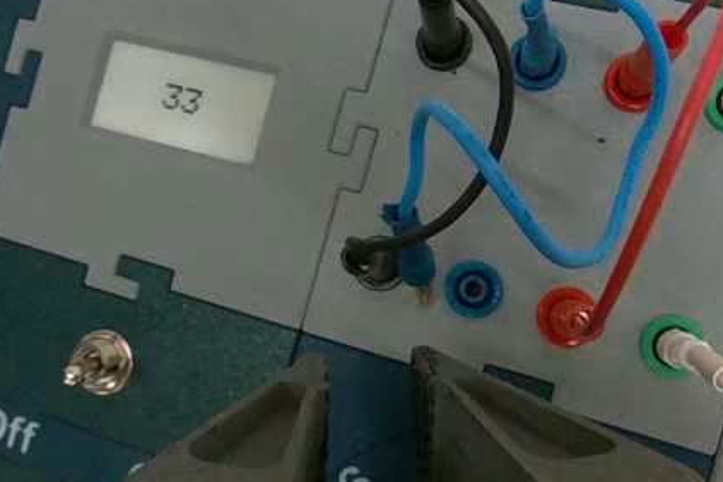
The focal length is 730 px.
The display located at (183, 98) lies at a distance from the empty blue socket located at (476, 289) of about 4 inches.
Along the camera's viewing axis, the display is 8 inches out.
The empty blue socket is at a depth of 7 inches.
